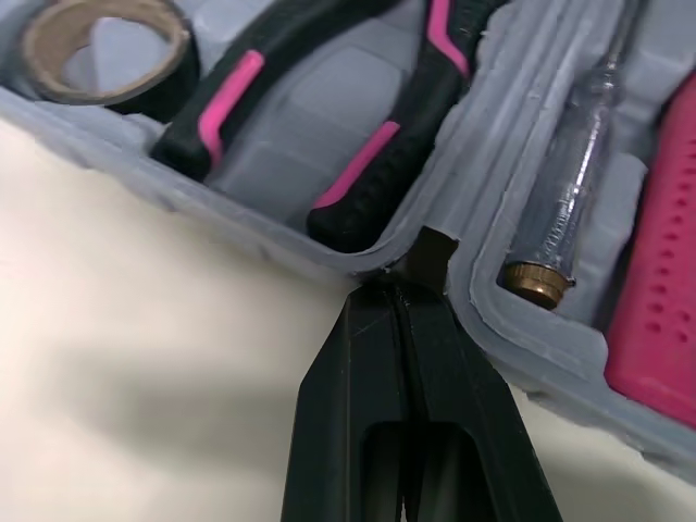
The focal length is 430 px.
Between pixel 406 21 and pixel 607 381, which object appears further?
pixel 406 21

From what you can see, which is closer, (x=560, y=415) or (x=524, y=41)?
(x=560, y=415)

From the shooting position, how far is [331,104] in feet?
0.34

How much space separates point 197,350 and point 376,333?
0.130 feet

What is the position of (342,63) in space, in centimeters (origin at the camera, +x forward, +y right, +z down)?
(11.0, -0.2, -4.9)

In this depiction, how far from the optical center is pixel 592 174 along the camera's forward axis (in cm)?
10.0

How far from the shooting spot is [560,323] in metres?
0.08

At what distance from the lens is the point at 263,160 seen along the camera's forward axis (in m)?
0.10

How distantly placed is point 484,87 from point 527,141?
0.057 ft

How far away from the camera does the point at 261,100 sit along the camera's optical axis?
106 millimetres

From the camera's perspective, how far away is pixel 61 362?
8.7 centimetres

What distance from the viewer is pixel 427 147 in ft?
0.32

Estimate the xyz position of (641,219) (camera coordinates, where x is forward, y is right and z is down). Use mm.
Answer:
(97, 66, -9)

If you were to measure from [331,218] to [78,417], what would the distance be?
6.2 cm

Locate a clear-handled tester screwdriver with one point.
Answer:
(576, 185)

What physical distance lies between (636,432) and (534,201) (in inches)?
1.89

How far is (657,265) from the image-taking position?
0.09 m
